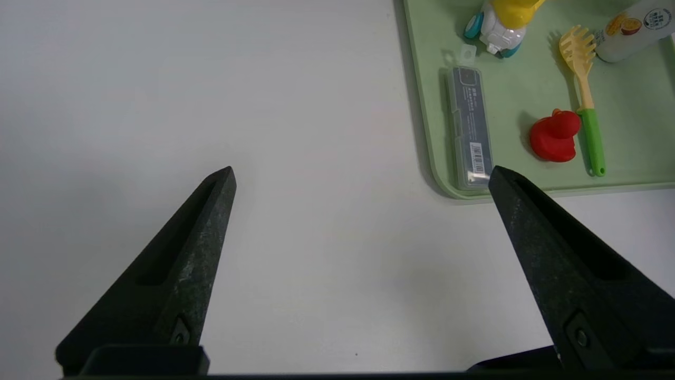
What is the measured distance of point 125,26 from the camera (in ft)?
0.928

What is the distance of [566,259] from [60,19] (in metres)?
0.369

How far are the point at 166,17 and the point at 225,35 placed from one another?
0.051m

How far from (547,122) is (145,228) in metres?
0.383

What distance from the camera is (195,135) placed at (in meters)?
0.278

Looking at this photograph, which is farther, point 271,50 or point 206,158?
point 271,50

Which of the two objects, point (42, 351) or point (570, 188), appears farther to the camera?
point (570, 188)

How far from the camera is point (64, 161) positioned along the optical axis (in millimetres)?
251

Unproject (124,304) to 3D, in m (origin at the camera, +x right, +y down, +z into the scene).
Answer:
(-0.044, 0.025, 0.071)

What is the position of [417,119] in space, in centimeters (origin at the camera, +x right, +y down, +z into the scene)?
(8.2, -6.7, 33.3)

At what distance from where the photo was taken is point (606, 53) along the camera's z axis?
1.327 ft

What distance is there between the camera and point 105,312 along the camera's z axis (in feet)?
0.227

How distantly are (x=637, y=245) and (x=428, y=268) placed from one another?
0.839ft

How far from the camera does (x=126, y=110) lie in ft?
0.884

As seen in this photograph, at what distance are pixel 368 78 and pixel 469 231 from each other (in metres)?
0.175

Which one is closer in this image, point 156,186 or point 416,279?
point 156,186

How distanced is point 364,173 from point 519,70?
0.225 metres

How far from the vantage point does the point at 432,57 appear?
350 mm

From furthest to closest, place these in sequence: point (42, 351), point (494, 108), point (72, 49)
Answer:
point (494, 108), point (72, 49), point (42, 351)

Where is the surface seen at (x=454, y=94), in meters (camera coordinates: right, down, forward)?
(0.118, -0.091, 0.332)

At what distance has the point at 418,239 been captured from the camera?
0.307 m

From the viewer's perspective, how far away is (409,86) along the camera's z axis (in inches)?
13.32

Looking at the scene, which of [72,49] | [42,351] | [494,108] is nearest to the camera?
[42,351]
